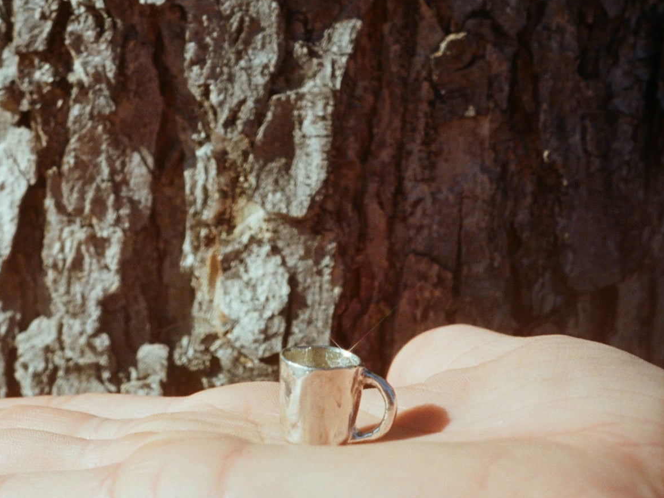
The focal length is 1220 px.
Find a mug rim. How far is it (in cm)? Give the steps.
Location: (322, 347)
Edges: (280, 353), (362, 360)
Size in pixels = sqrt((362 - 280)**2 + (360 - 353)**2) = 82 px
Real size ~ 1.7 cm
Depth = focal length * real size / size in pixels = 1220 * 1.7 / 82 = 25.3 cm
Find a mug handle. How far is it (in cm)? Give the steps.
Location: (388, 409)
Edges: (372, 440), (382, 378)
Size in pixels = sqrt((382 - 372)**2 + (440 - 378)**2) = 63 px
Real size ~ 1.3 cm
Depth = focal length * real size / size in pixels = 1220 * 1.3 / 63 = 25.2 cm
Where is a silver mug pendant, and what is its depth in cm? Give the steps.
Location: (328, 396)
Edges: (280, 372), (390, 427)
Size in pixels = sqrt((390 - 280)**2 + (427 - 372)**2) = 123 px
Real size ~ 2.5 cm
Depth = focal length * real size / size in pixels = 1220 * 2.5 / 123 = 24.8 cm
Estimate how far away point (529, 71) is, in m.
0.281
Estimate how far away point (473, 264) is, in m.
0.285
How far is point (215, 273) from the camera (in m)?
0.281
